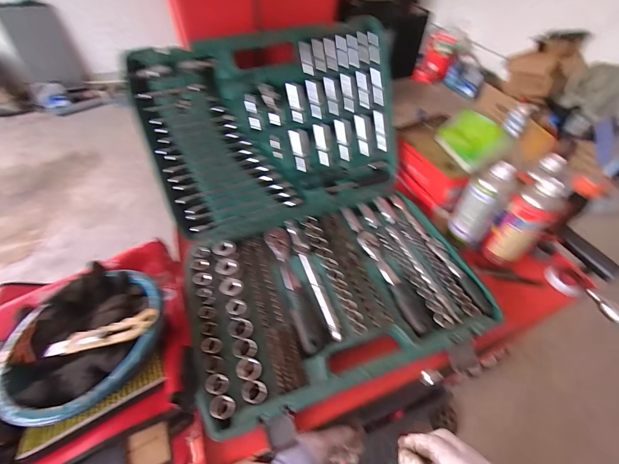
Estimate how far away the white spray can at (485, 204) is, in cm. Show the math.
Opposite edges: (507, 162), (454, 243)
Real size across the line of sight ≈ 16.8 cm
Size in pixels = sqrt((507 - 454)^2 + (243 - 162)^2) = 97 px
Focal length ≈ 290 px
Distance = focal length * real size / size in pixels = 290 * 16.8 / 97 = 50.2 cm
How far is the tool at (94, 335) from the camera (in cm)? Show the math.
Opposite edges: (42, 357), (159, 316)
Real size across the line of sight ≈ 17.0 cm
Size in pixels = sqrt((159 - 42)^2 + (357 - 316)^2) = 124 px
Distance = focal length * real size / size in pixels = 290 * 17.0 / 124 = 39.8 cm
